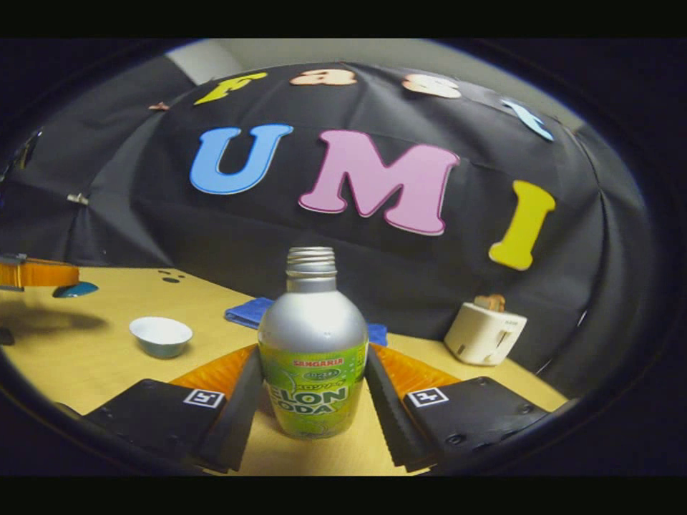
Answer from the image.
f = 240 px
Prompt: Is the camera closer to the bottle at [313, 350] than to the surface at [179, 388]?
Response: no

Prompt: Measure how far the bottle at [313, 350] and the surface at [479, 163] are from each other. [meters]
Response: The distance is about 0.630 meters.

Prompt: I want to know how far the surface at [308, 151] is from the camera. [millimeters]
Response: The surface at [308, 151] sits about 505 millimeters away.

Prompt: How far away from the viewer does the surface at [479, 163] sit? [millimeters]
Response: 475 millimeters, roughly.

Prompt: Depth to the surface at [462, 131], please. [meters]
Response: Depth: 0.469 meters.

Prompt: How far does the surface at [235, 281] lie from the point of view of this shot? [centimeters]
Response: Maybe 57.3 centimeters.

